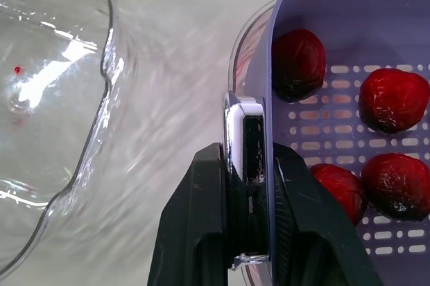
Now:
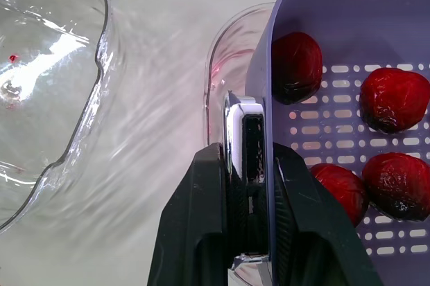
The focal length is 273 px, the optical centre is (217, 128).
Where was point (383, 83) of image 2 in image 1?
moved
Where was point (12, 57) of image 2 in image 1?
[16, 69]
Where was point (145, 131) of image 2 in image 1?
[162, 142]
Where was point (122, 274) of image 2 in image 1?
out of view
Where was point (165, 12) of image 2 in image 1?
[177, 10]
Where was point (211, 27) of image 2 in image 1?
[228, 23]
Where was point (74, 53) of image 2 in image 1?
[81, 61]
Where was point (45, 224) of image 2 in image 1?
[60, 246]
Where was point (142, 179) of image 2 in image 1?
[160, 194]
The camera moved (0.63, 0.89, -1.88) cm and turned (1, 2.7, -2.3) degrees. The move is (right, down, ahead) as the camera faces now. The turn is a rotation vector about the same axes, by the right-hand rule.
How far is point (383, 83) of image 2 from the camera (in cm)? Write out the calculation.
Match in image 1: it moved, so can't triangulate
Depth by eye ~ 13.2 cm
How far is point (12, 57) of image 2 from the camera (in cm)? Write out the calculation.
Match in image 1: (16, 69)
Lens distortion: small
Without the rotation = (16, 69) rotated by (-1, -2.7, 2.3) degrees = (-1, 63)
Parallax in x = -1 - 12 = -13 px
Pixels from centre = -1 - 217 = -218 px
Depth = (focal length * move right - pixels from centre * move ahead) / parallax = (273 * 0.63 - (-218) * (-1.88)) / (-13) = (171.99 - 409.84) / (-13) = -237.85 / (-13) = 18.3 cm
